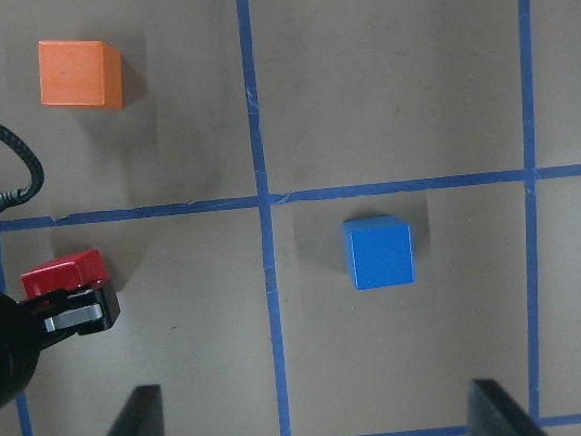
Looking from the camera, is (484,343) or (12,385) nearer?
(12,385)

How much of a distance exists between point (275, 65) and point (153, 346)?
0.277m

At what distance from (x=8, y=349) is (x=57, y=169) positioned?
203 mm

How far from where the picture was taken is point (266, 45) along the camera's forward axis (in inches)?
16.79

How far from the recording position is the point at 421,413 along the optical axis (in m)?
0.483

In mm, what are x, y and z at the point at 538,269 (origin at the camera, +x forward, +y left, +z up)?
(465, -225, -47)

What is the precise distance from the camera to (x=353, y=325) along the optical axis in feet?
1.532

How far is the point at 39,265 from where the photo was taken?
1.469 ft

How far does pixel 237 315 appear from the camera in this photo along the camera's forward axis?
1.514ft

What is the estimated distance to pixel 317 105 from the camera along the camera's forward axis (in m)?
0.436

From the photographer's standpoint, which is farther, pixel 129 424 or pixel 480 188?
pixel 480 188

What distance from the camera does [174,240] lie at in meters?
0.449

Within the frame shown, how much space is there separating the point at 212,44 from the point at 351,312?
267 mm

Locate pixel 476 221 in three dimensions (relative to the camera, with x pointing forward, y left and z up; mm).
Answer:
(456, -166, -3)

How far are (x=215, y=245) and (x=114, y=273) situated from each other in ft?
0.314

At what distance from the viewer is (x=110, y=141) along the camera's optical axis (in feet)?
1.423

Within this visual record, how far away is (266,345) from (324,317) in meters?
0.059

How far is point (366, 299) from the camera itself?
18.25 inches

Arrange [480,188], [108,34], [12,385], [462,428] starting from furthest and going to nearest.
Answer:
1. [462,428]
2. [480,188]
3. [108,34]
4. [12,385]

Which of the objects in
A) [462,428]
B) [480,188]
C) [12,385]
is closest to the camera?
[12,385]

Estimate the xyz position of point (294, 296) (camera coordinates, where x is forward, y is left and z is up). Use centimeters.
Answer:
(46.1, -0.4, -7.2)

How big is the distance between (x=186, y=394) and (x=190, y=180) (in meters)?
0.201

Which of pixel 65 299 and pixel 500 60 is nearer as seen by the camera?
pixel 65 299
